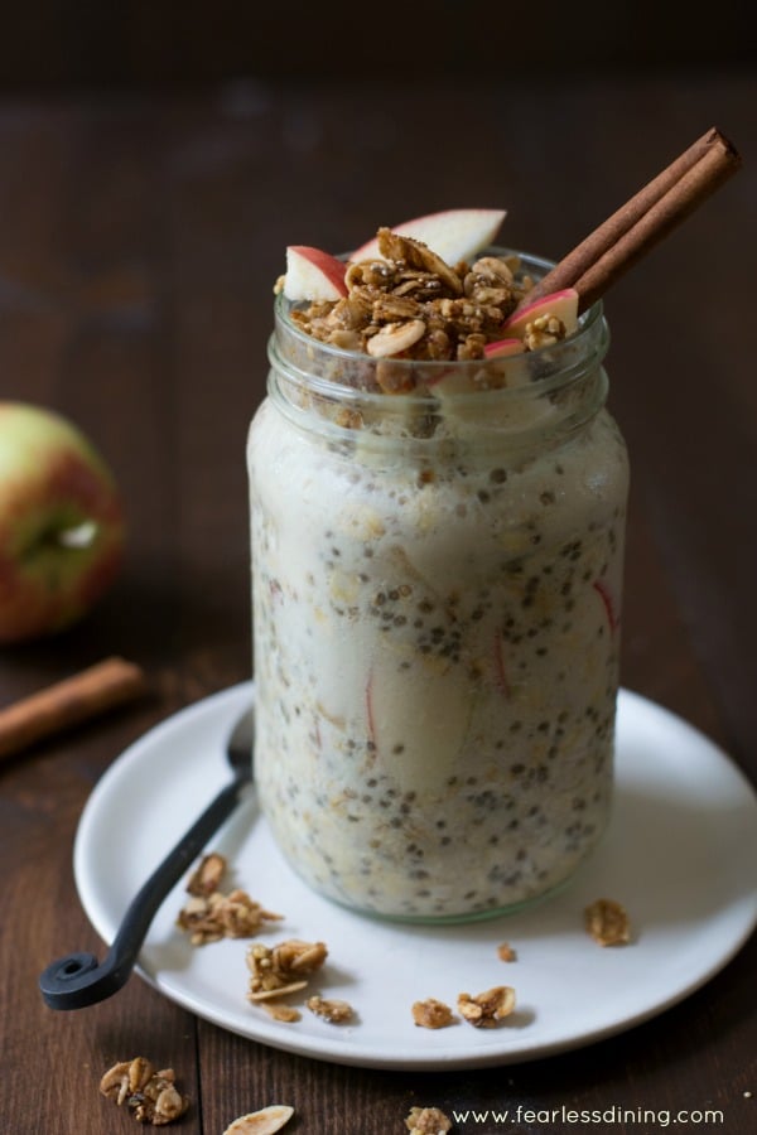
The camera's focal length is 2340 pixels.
What gripper opening do I need for the glass jar near (434, 618)?
(A) 12 cm
(B) 7 cm
Answer: B
How broad is the cinnamon stick near (644, 220)?
(A) 2 cm
(B) 1 cm
Answer: B
how long the glass jar near (434, 618) is?
(A) 48 cm
(B) 25 cm
(C) 13 cm
Answer: C
Depth to the apple slice near (444, 233), please.
(A) 24 cm
(B) 48 cm
Answer: B
